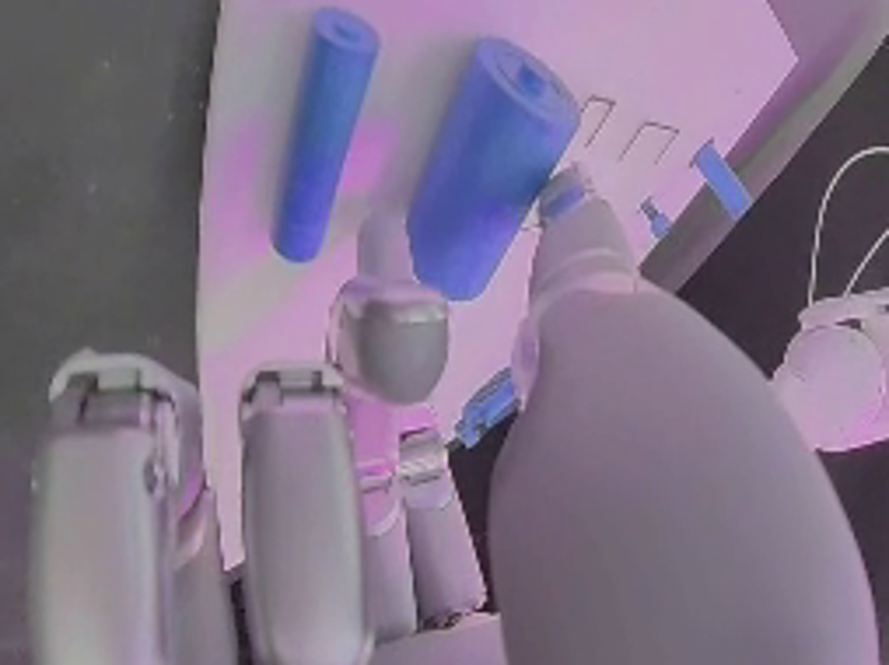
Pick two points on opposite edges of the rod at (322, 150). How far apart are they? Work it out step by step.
Physical size ≈ 4.8 cm
Opposite edges: (302, 259), (348, 15)
Size in pixels = sqrt((348 - 302)^2 + (259 - 15)^2) = 248 px
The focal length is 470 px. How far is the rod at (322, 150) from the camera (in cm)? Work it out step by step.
Distance = focal length * physical size / size in pixels = 470 * 4.8 / 248 = 9.1 cm
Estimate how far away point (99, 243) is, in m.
0.088
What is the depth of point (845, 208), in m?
0.607
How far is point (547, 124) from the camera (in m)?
0.112
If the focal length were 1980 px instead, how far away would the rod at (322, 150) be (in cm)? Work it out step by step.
Distance = focal length * physical size / size in pixels = 1980 * 4.8 / 248 = 38.3 cm
